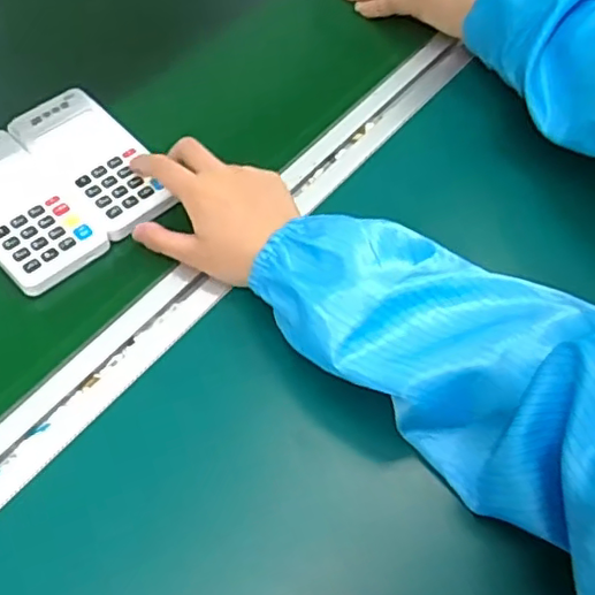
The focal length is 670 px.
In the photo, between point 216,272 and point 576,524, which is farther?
point 216,272

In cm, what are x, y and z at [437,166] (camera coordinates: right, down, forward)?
(12.9, -12.1, 63.2)

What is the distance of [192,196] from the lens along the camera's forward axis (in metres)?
0.449

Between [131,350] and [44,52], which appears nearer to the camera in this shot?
[131,350]

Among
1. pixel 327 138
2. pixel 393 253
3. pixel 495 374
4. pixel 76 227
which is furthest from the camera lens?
pixel 327 138

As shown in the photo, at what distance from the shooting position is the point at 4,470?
393 mm

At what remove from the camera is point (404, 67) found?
615mm

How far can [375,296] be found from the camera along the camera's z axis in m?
0.390

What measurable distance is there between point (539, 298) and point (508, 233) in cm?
19.6

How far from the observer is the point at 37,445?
0.402m

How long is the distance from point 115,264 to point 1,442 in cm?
15.8

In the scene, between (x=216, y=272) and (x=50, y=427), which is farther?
(x=216, y=272)

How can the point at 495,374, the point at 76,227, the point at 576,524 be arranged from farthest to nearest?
the point at 76,227 > the point at 495,374 > the point at 576,524

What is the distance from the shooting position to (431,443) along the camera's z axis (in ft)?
1.331

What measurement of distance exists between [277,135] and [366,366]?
266mm

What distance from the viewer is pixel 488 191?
1.970 ft

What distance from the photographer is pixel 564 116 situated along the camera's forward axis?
0.511 meters

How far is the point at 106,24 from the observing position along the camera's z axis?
2.191ft

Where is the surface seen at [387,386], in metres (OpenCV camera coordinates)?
(0.051, 0.051, 0.381)

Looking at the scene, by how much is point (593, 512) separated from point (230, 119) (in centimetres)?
43.3

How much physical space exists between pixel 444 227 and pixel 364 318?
273mm

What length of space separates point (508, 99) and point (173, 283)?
328 mm

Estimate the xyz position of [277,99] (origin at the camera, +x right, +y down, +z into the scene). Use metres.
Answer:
(-0.018, -0.176, 0.609)
